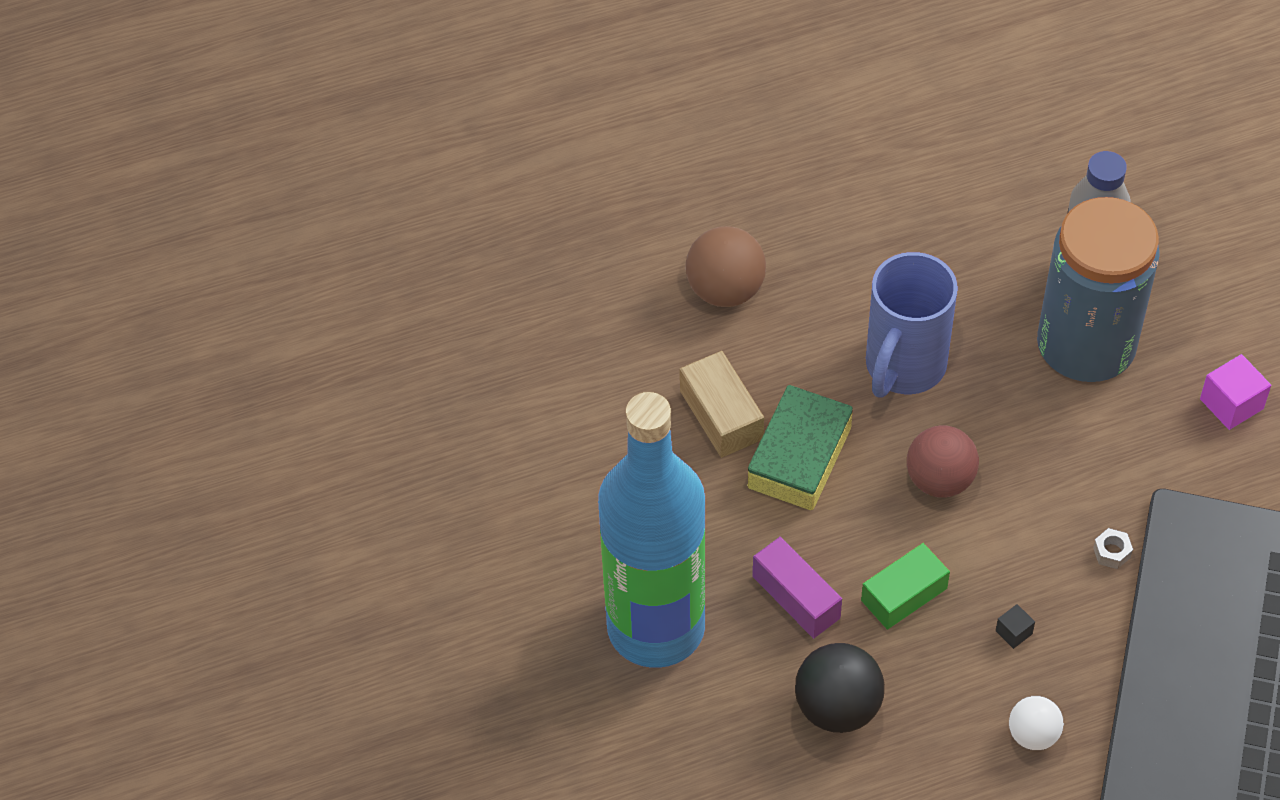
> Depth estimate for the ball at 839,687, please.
~6.2 ft.
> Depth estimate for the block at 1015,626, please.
~6.5 ft.
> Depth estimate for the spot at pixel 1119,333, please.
~6.8 ft.
